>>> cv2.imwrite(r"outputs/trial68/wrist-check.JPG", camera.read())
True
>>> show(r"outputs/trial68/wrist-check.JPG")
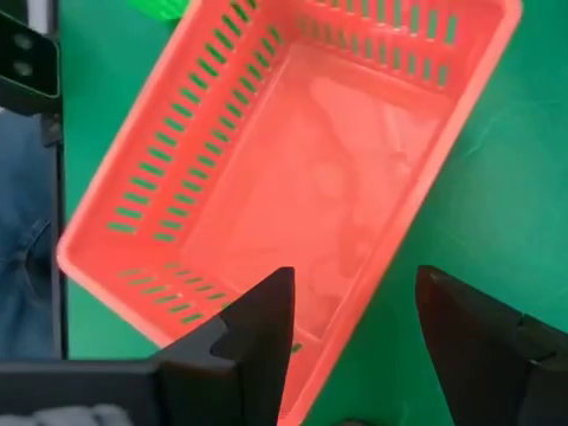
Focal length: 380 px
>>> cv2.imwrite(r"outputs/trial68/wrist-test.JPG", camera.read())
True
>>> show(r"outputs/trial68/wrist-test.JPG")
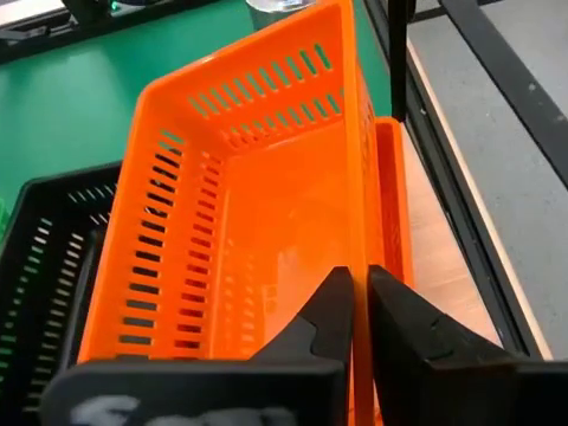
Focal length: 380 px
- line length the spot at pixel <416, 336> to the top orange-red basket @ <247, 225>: 14.2 cm.
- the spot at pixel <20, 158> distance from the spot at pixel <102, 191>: 27.4 cm.
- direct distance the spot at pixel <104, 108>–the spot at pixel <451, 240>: 42.4 cm.
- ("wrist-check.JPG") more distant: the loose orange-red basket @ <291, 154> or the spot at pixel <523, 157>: The loose orange-red basket @ <291, 154>.
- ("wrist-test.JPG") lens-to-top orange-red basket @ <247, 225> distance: 19.9 cm.
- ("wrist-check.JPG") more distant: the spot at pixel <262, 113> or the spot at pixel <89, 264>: The spot at pixel <262, 113>.
